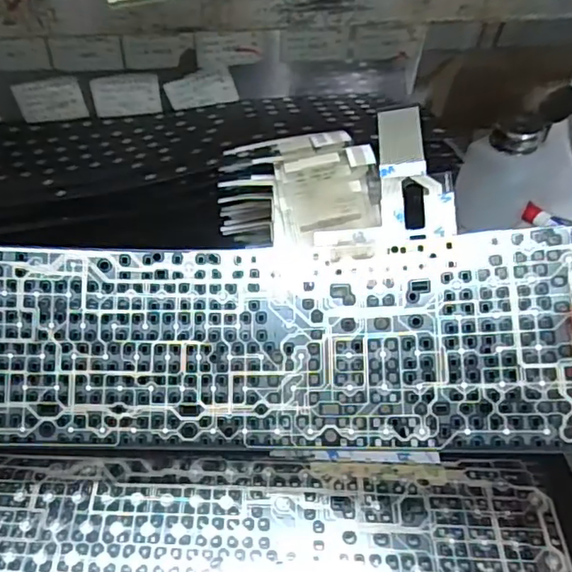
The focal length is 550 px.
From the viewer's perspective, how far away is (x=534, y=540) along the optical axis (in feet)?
1.094

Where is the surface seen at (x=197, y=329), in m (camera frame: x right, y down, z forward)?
(-0.054, 0.027, 0.335)

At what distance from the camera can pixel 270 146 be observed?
42.2 cm

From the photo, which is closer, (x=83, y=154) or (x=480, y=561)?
(x=480, y=561)

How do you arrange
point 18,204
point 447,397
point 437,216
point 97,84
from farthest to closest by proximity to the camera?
1. point 97,84
2. point 18,204
3. point 437,216
4. point 447,397

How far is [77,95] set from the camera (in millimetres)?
519

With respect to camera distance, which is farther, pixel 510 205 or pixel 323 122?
pixel 510 205

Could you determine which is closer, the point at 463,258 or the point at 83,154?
the point at 463,258

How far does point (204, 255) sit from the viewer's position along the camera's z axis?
0.347m

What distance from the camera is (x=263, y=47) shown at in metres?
0.508

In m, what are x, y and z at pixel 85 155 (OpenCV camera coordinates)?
(-0.171, -0.110, 0.472)

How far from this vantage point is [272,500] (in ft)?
1.108

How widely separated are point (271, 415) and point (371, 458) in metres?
0.086

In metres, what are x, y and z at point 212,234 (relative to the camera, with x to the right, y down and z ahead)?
(-0.061, -0.041, 0.457)

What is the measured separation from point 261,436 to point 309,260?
0.111 metres

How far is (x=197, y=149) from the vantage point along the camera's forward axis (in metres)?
0.447

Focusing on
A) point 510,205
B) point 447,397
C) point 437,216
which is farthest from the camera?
point 510,205

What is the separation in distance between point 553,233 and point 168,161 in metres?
0.275

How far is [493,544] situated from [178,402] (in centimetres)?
20.6

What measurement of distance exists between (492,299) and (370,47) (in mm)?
310

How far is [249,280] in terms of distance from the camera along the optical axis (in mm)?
344

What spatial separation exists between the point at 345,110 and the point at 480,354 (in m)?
0.263

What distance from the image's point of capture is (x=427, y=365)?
1.034 ft
